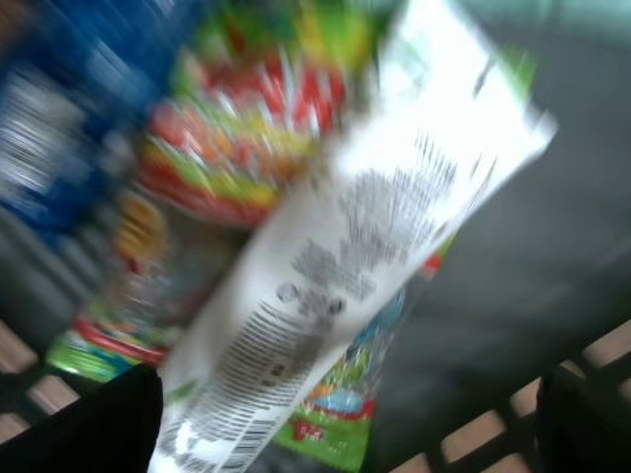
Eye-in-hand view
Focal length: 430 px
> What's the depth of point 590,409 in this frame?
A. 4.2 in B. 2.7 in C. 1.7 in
B. 2.7 in
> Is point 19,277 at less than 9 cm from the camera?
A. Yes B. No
B. No
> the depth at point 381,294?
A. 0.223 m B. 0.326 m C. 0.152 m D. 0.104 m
C. 0.152 m
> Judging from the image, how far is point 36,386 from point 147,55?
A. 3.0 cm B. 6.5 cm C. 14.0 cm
C. 14.0 cm
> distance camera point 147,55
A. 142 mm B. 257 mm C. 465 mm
A. 142 mm
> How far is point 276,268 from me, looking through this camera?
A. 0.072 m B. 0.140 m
B. 0.140 m
